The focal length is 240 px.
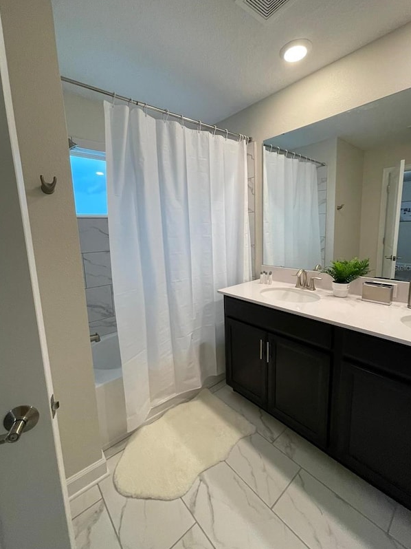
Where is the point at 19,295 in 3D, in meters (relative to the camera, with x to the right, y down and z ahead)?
(-0.41, 0.05, 0.53)

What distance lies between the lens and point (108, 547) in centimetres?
108

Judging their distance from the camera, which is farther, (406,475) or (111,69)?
(111,69)

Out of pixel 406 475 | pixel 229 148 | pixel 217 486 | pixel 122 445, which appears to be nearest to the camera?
pixel 406 475

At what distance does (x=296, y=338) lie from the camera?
1.40 metres

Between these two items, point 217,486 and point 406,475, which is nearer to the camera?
point 406,475

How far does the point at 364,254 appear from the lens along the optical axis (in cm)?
154

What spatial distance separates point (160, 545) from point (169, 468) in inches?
13.0

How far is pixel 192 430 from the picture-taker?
5.46 feet

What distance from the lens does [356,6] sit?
3.55 feet

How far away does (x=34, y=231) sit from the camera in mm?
1024

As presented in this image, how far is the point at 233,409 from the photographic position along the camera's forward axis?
1841mm

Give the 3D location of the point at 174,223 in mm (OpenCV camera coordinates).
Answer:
(-207, -353, 1599)

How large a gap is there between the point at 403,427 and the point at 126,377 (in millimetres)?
1440

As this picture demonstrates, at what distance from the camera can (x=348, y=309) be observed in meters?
1.35

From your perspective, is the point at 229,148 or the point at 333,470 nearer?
the point at 333,470

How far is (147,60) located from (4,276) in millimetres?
1610

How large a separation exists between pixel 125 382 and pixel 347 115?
220 centimetres

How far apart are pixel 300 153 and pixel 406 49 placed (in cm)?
73

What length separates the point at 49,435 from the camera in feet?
2.03

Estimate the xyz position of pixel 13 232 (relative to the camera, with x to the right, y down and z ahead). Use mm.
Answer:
(-414, -92, 510)

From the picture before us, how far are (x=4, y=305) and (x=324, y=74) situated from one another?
2.09 m

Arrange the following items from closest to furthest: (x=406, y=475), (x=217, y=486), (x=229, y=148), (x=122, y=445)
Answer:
1. (x=406, y=475)
2. (x=217, y=486)
3. (x=122, y=445)
4. (x=229, y=148)
